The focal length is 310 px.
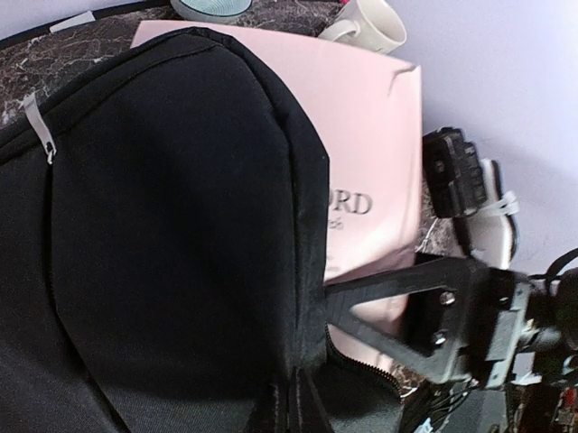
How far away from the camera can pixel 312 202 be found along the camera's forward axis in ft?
0.428

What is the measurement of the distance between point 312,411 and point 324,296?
66 mm

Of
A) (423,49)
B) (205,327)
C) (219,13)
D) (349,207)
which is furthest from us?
(423,49)

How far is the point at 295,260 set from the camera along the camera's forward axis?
12.3 centimetres

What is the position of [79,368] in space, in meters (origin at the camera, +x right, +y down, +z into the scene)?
(-0.097, 0.072, 0.115)

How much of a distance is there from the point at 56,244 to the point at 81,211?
2.2 centimetres

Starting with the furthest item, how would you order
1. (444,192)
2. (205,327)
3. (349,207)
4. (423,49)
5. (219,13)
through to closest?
(423,49), (219,13), (444,192), (349,207), (205,327)

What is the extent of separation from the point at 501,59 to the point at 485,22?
7.5cm

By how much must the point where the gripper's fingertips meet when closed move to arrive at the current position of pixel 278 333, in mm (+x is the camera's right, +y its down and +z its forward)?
(-3, -10, 20)

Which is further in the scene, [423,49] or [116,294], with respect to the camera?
[423,49]

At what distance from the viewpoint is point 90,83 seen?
131mm

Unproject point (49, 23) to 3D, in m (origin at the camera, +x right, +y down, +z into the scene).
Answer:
(-0.290, -0.242, 0.257)

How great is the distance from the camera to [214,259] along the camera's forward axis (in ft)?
0.407

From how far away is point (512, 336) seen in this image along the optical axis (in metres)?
0.114

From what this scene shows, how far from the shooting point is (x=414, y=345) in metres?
0.128

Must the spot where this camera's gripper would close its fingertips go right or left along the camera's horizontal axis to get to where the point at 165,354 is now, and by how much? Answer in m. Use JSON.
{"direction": "left", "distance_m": 0.051}

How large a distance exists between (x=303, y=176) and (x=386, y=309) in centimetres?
7.1

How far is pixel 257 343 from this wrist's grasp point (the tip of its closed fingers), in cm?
2.4

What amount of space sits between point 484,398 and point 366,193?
0.777 m

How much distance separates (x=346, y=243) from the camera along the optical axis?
5.39 inches

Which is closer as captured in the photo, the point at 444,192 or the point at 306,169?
the point at 306,169

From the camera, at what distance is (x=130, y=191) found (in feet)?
0.424

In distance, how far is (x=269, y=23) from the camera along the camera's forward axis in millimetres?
416

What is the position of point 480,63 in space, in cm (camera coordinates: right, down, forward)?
(37.3, -28.8, 44.6)

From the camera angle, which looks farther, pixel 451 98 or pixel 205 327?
pixel 451 98

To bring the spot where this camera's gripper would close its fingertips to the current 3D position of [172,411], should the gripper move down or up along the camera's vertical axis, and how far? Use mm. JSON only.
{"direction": "down", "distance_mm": 27}

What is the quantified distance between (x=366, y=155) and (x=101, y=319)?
0.146m
